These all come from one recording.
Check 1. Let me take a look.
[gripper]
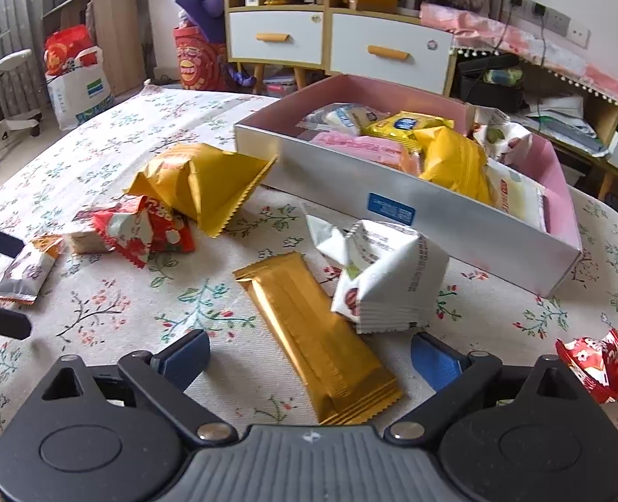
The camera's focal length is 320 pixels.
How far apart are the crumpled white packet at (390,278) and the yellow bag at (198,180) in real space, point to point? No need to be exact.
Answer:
126 millimetres
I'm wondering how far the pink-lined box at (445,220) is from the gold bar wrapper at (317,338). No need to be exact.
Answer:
103 millimetres
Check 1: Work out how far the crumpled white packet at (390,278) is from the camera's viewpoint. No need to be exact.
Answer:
118 millimetres
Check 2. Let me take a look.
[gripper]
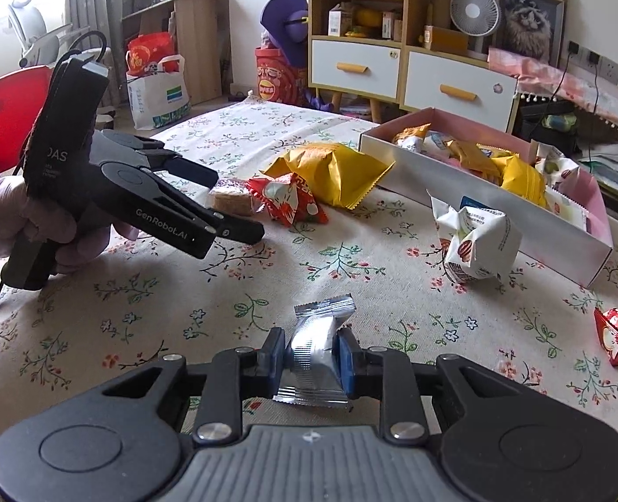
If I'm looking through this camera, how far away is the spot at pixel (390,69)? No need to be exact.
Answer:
952 millimetres
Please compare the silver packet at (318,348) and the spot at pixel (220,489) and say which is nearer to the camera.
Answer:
The spot at pixel (220,489)
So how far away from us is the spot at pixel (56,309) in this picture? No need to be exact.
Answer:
182 millimetres
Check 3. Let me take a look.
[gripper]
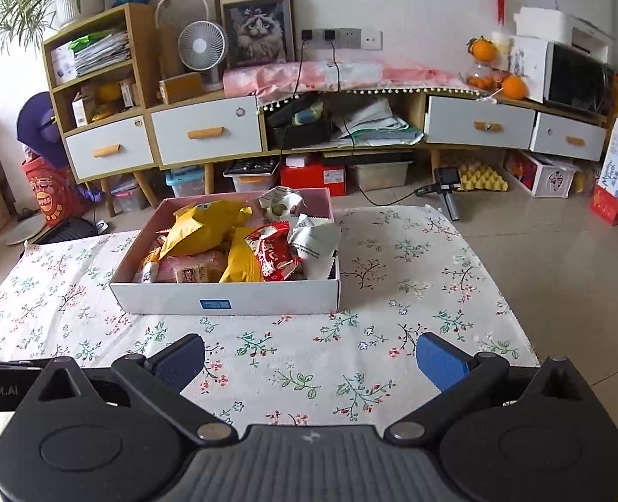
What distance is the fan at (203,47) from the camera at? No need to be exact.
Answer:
904 millimetres
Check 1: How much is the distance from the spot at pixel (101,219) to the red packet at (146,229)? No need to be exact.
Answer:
31 millimetres
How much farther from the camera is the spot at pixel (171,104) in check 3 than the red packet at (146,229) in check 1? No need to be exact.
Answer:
731 millimetres
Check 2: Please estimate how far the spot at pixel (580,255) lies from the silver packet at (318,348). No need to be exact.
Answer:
228 millimetres
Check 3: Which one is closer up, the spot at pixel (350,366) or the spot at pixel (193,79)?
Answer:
The spot at pixel (350,366)
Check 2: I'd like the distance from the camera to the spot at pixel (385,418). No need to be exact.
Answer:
60 millimetres
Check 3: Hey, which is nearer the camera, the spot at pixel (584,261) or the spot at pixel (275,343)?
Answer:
The spot at pixel (275,343)
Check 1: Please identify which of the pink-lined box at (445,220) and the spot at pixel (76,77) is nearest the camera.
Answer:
The pink-lined box at (445,220)
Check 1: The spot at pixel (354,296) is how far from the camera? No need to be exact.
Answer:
127 millimetres
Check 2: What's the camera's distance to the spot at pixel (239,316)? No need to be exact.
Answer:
189 millimetres
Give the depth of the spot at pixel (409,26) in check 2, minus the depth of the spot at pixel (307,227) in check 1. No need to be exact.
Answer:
629 millimetres
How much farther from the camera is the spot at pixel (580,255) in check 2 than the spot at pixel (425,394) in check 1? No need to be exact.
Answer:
60 millimetres
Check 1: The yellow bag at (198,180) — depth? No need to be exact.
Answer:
183 millimetres
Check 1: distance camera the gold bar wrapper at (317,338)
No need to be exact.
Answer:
145 millimetres
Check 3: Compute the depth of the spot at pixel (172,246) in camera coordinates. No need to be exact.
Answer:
323 millimetres
